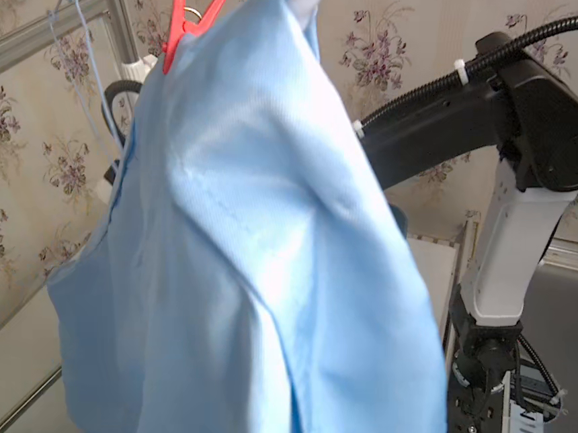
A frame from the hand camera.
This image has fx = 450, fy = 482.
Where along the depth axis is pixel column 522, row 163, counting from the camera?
approx. 0.393 metres

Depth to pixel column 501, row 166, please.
approx. 0.430 metres

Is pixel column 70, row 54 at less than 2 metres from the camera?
yes

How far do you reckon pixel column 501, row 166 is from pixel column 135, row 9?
approx. 0.793 metres

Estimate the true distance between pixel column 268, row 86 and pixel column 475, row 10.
approx. 0.726 metres

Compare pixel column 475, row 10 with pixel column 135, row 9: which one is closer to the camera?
pixel column 475, row 10

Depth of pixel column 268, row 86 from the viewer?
approx. 0.088 metres

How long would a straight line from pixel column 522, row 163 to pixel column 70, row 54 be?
approx. 0.822 metres

